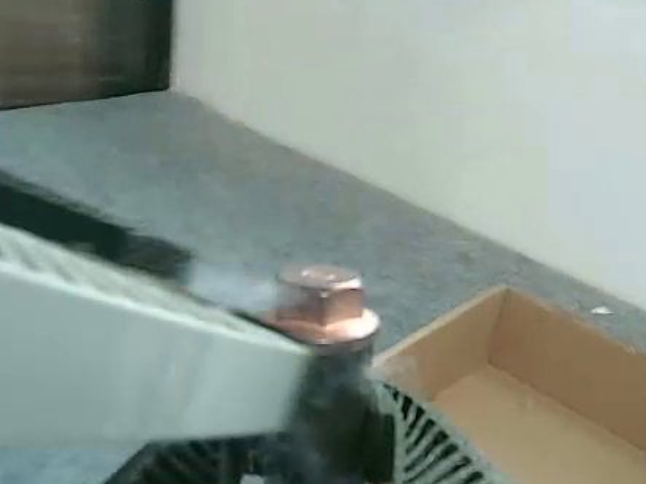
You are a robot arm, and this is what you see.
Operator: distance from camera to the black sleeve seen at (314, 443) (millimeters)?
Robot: 109 mm
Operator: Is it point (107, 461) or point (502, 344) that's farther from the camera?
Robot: Point (502, 344)
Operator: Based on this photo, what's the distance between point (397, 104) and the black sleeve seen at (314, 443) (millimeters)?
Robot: 483 mm
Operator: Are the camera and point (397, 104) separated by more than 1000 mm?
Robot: Nope
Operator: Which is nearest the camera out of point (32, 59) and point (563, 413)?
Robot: Point (563, 413)
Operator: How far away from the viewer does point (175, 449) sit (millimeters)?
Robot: 98 mm
